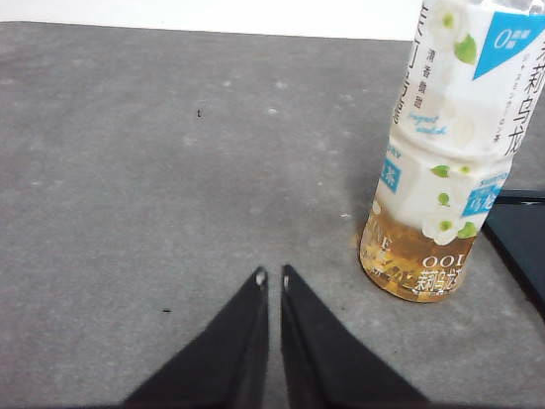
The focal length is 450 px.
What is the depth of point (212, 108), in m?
0.47
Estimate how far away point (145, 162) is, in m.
0.38
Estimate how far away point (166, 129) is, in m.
0.43
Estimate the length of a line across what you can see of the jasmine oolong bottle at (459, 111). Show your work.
Real span ≈ 5.8 cm
Edge pixels: (400, 94), (525, 130)
Apparent span = √((525 − 400)² + (130 − 94)²) = 130 px
